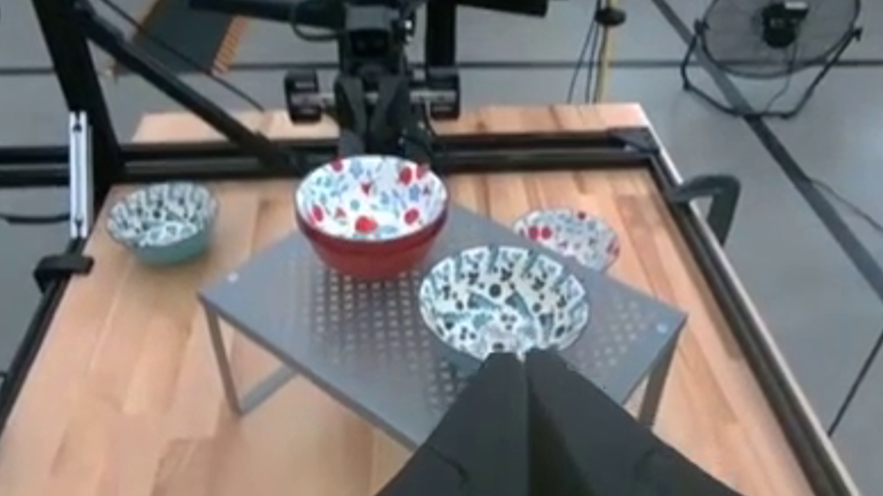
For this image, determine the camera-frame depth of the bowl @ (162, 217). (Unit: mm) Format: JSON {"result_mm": 874}
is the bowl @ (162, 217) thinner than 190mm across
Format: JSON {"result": true}
